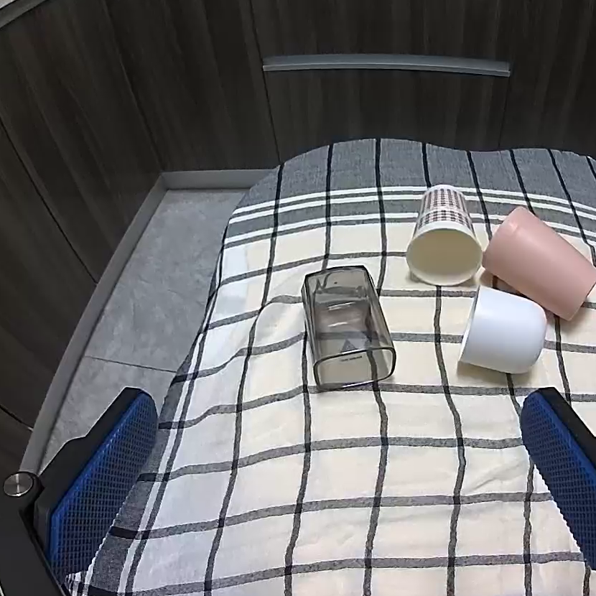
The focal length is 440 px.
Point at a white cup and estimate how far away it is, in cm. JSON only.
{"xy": [505, 331], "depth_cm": 33.2}
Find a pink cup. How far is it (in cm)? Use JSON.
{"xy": [525, 253], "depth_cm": 38.5}
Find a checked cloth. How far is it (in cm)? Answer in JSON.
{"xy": [306, 548], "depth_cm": 28.1}
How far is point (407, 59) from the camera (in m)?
0.936
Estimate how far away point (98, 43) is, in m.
0.861
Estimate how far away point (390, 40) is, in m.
0.905
